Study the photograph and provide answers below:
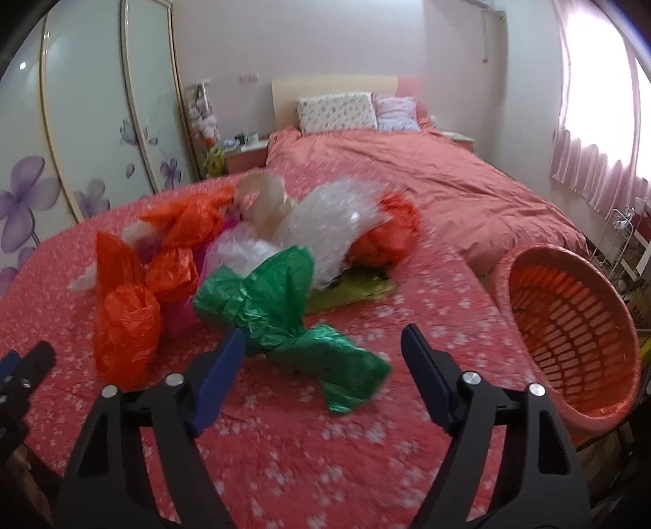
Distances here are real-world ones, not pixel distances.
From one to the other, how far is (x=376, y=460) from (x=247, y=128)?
2.530 meters

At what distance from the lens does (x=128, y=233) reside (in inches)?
7.53

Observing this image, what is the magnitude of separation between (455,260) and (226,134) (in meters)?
2.465

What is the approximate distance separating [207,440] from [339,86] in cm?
244.8

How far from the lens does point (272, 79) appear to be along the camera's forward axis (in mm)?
1785

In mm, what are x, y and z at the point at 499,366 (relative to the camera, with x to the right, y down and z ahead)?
(133, 76, 145)

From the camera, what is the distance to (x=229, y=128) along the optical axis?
201.6 centimetres

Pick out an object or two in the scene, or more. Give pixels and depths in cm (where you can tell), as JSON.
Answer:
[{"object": "red flowered bedspread", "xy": [284, 467], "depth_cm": 11.1}, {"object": "clear wrap", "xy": [333, 227]}]

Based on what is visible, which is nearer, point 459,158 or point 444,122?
point 459,158

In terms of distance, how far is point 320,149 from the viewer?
5.005 ft

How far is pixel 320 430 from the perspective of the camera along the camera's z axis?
131mm

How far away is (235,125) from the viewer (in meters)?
2.009

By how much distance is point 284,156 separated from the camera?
1.491 metres

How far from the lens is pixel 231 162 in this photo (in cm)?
191.4

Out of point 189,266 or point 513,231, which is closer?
point 189,266

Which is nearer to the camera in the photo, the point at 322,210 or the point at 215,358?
the point at 215,358

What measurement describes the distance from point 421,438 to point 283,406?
3.60 inches

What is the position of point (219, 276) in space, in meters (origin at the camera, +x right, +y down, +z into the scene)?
(-0.070, 0.007, 0.157)
